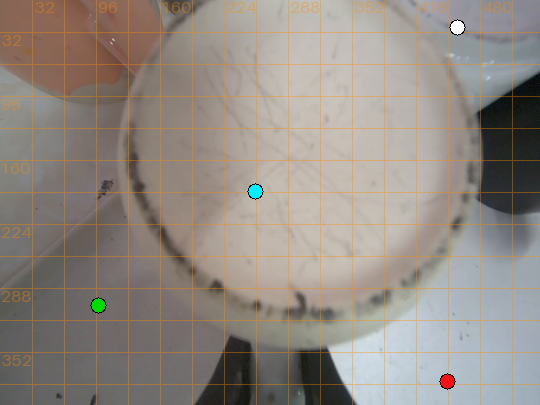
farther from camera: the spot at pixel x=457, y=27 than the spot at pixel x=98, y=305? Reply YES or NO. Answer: NO
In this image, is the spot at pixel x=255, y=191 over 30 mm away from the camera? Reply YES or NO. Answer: YES
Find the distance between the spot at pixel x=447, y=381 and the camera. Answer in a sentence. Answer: Relative to the camera, the spot at pixel x=447, y=381 sits at a depth of 121 mm.
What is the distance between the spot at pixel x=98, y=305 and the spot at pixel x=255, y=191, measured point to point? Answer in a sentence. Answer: In the real scene, the spot at pixel x=98, y=305 and the spot at pixel x=255, y=191 are separated by 129 mm, point to point.
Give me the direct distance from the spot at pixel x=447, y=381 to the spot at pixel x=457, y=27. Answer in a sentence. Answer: The Euclidean distance from the spot at pixel x=447, y=381 to the spot at pixel x=457, y=27 measures 152 mm.
